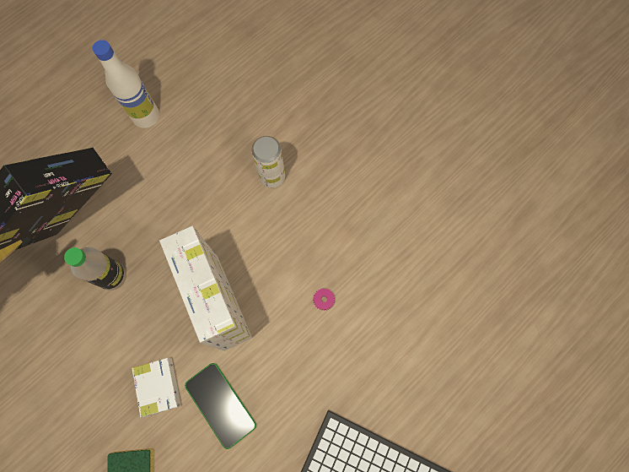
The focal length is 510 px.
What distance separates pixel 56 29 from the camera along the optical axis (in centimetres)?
115.1

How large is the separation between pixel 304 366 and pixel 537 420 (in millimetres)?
425

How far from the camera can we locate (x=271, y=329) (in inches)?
37.74

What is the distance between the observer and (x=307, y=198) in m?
1.03

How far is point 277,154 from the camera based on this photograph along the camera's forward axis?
3.001 ft

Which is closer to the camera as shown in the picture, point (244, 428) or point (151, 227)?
point (244, 428)

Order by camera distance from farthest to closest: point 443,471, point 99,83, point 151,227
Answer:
point 99,83 > point 151,227 > point 443,471

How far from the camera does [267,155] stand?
912 millimetres

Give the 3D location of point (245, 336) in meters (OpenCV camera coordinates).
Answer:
(-0.122, 0.178, 0.899)

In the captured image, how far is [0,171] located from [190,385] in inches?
18.59

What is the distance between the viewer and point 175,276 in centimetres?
77.9

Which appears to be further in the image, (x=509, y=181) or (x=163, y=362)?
(x=509, y=181)

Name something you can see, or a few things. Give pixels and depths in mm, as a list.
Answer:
- bottle (126, 87): 942 mm
- gear (319, 297): 967 mm
- phone (220, 405): 914 mm
- box (205, 290): 772 mm

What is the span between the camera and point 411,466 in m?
0.88

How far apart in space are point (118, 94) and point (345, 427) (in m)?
0.74

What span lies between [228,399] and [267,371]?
0.279 feet

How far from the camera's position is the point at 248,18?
115.3 centimetres

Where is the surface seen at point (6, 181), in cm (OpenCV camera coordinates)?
(-45.0, -7.9, 73.7)
